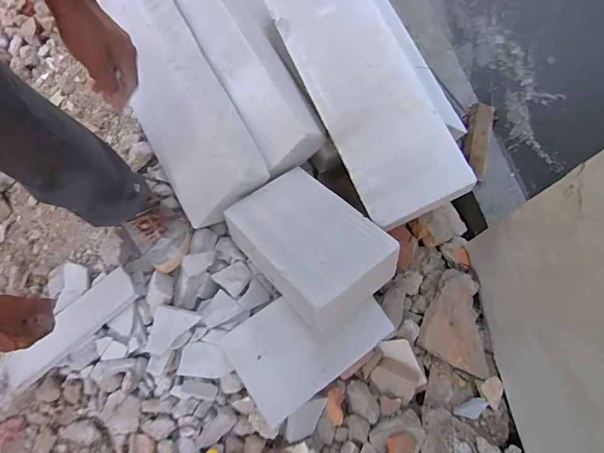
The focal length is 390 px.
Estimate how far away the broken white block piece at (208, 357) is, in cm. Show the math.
Opposite edges: (179, 363), (233, 369)
Actual size ≈ 11.6 cm
Size in the image = sqrt((233 - 179)^2 + (369 - 363)^2) = 54 px
Distance from the camera = focal length * actual size / size in the image = 390 * 11.6 / 54 = 83.8 cm
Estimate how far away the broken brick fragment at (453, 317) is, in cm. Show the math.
Opposite edges: (451, 269), (464, 372)
Actual size ≈ 23.6 cm
Size in the image = sqrt((464 - 451)^2 + (372 - 269)^2) = 104 px
Distance from the camera = focal length * actual size / size in the image = 390 * 23.6 / 104 = 88.5 cm
